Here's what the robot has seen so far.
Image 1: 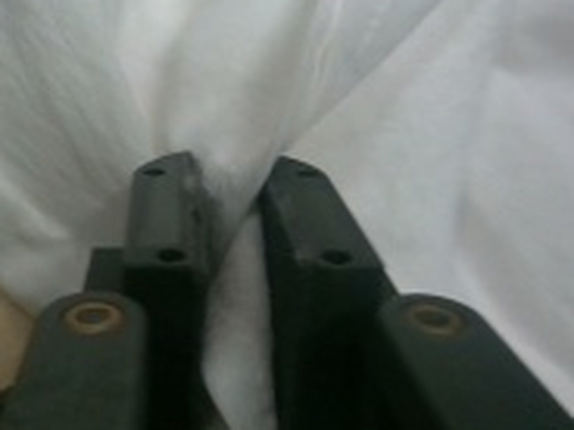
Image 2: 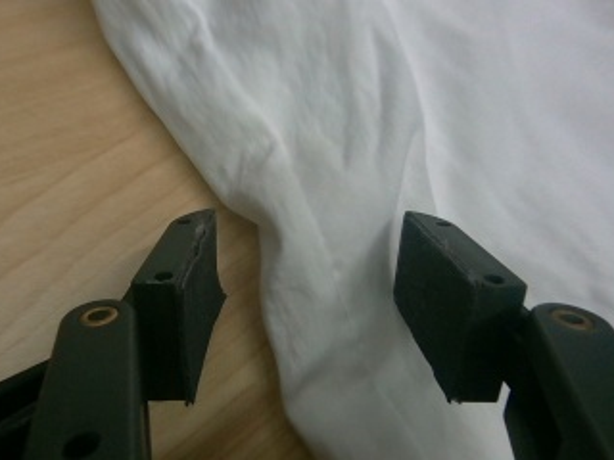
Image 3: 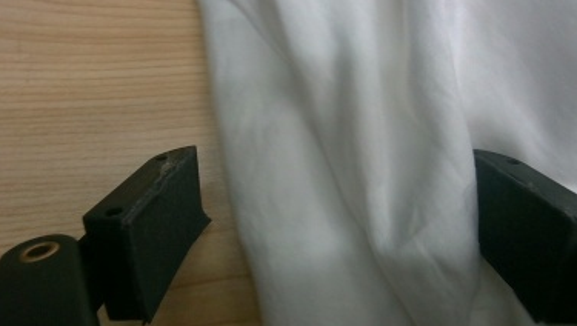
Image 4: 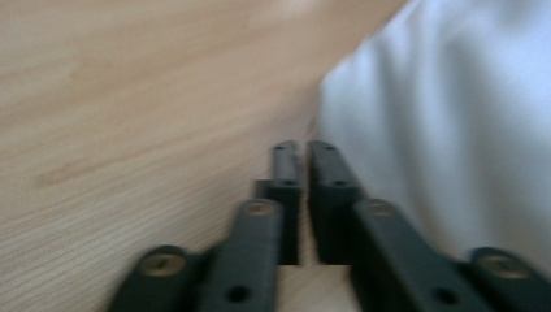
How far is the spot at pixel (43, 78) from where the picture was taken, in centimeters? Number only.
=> 15.8
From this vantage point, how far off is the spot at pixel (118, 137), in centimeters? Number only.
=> 14.8
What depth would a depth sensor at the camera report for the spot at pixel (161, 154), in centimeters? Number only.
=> 14.7
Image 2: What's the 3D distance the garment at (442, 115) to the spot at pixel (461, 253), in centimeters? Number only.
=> 10.3
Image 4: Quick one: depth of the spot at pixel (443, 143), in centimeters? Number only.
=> 15.2
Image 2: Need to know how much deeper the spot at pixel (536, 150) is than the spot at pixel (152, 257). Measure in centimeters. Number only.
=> 10.2
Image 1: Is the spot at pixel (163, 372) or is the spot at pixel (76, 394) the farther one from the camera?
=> spot at pixel (163, 372)
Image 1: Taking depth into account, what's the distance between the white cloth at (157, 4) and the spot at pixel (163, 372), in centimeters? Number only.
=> 8.6
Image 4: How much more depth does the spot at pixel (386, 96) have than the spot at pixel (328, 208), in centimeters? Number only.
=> 9.7
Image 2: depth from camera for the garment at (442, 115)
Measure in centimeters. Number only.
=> 17.0
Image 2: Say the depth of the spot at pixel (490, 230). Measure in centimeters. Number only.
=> 14.9
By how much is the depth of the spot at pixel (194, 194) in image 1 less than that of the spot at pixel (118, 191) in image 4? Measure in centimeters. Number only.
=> 3.8
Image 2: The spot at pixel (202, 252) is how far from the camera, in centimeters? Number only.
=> 8.3
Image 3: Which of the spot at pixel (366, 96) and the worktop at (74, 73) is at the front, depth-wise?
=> spot at pixel (366, 96)
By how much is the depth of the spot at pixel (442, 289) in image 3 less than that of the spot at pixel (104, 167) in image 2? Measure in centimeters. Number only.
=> 3.7
